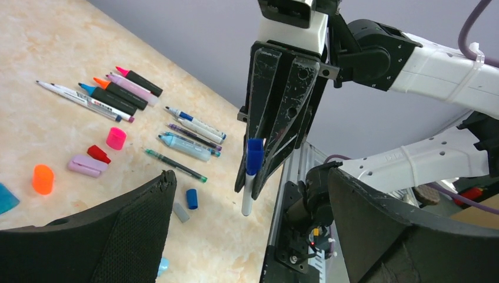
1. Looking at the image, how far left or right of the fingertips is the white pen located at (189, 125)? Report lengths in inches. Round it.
Left by 5 inches
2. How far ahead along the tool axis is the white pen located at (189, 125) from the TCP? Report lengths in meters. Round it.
0.28 meters
